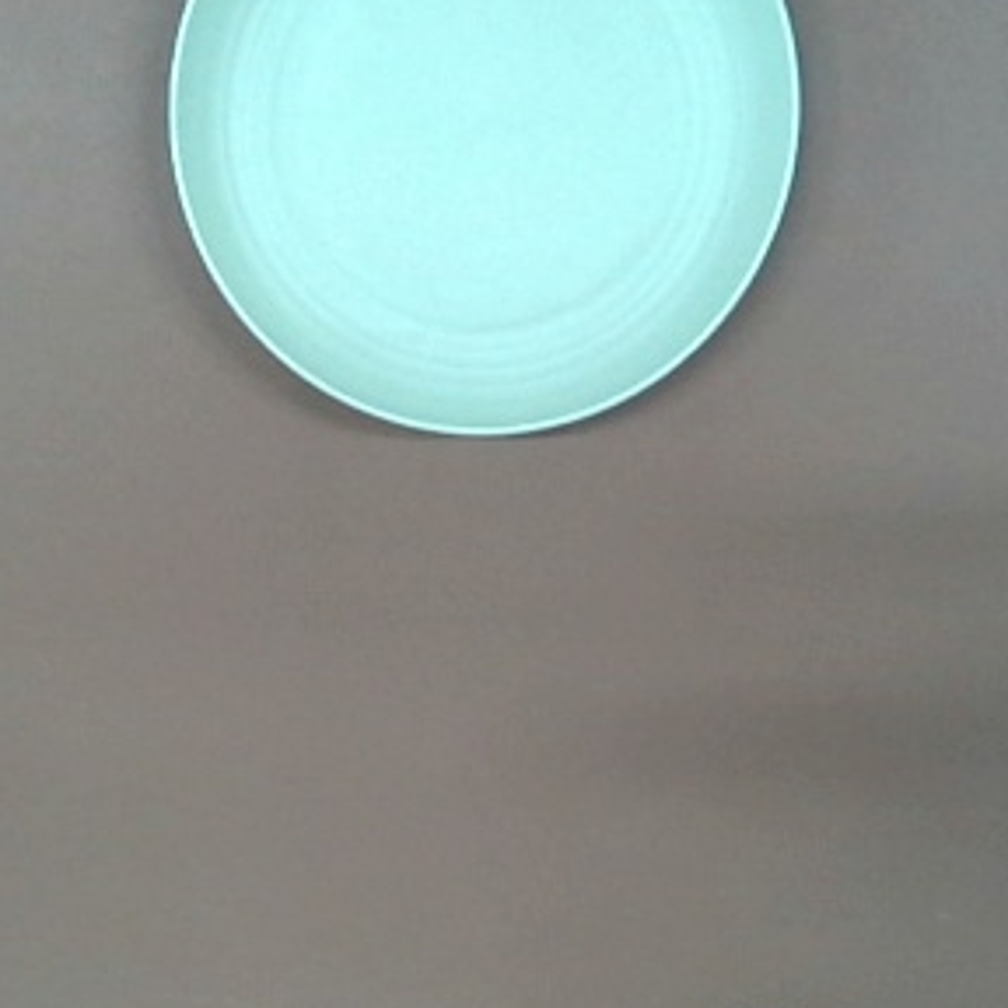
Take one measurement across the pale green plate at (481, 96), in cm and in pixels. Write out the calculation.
Actual span ~ 22.7 cm
Edges: (173, 106), (799, 106)
Span in the image = 799 - 173 = 626 px
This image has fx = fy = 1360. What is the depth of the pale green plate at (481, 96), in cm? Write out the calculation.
Depth = focal length * actual span / span in the image = 1360 * 22.7 / 626 = 49.3 cm
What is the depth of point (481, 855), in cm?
57.7
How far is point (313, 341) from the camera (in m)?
0.52
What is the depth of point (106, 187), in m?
0.52
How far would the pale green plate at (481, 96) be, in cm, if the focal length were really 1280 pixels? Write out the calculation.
Depth = focal length * actual span / span in the image = 1280 * 22.7 / 626 = 46.4 cm
